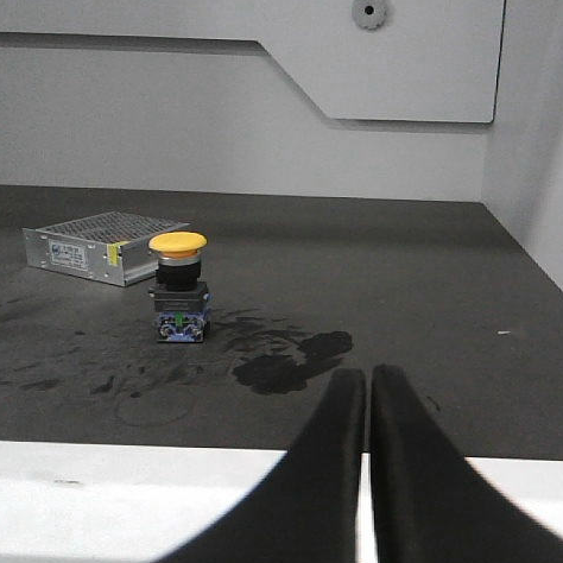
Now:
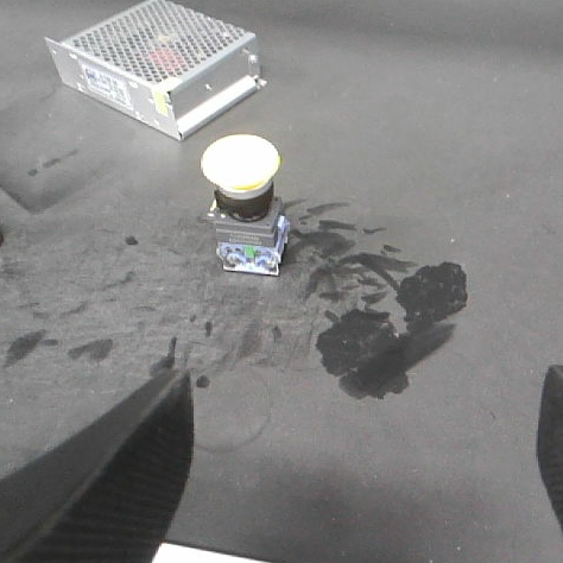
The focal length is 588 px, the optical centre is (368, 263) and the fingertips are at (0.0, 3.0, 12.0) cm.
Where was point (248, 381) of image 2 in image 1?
[175, 392]
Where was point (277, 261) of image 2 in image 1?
[201, 329]
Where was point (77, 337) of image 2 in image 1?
[28, 379]
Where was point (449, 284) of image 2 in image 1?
[339, 340]
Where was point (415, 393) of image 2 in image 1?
[311, 390]
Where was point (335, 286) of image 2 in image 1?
[248, 345]
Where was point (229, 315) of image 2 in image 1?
[160, 362]
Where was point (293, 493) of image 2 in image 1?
[211, 441]
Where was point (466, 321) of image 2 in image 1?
[351, 356]
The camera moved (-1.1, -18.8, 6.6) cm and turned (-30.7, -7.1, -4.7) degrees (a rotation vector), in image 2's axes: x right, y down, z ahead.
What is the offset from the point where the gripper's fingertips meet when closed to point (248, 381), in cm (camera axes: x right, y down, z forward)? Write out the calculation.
Same point in image 1: (175, 392)
Lens distortion: small
Corrected for the turn = (175, 392) rotated by (30.7, 7.1, 4.7) degrees = (253, 55)
Disparity in y = 55 - 381 = -326 px
Pixels from centre = 55 - 263 = -208 px
Depth = (focal length × move down - pixels from centre × move ahead) / disparity = (588 × (-18.8) - (-208) × 6.6) / (-326) = (-11054.4 - (-1372.8)) / (-326) = -9681.6 / (-326) = 29.7 cm
Right of the camera = (x - centre x) × depth / focal length = (248 - 368) × 29.7 / 588 = -6.1 cm
Down from the camera = (y - centre y) × depth / focal length = (381 - 263) × 29.7 / 588 = 6.0 cm
From the fingertips = (right, down, depth) - fingertips = (-6.1, 6.0, 29.7) - (0.0, 3.0, 12.0) = (-6.1, 3.0, 17.7) cm
Between the fingers? no
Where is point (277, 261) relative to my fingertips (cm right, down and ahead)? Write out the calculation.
Same point in image 1: (201, 329)
Lens distortion: small
Corrected for the turn = (201, 329) rotated by (30.7, 7.1, 4.7) degrees = (276, -12)
Disparity in y = -12 - 261 = -273 px
Pixels from centre = -12 - 263 = -275 px
Depth = (focal length × move down - pixels from centre × move ahead) / disparity = (588 × (-18.8) - (-275) × 6.6) / (-273) = (-11054.4 - (-1815)) / (-273) = -9239.4 / (-273) = 33.8 cm
Right of the camera = (x - centre x) × depth / focal length = (277 - 368) × 33.8 / 588 = -5.2 cm
Down from the camera = (y - centre y) × depth / focal length = (261 - 263) × 33.8 / 588 = -0.1 cm
From the fingertips = (right, down, depth) - fingertips = (-5.2, -0.1, 33.8) - (0.0, 3.0, 12.0) = (-5.2, -3.1, 21.8) cm
Between the fingers? no
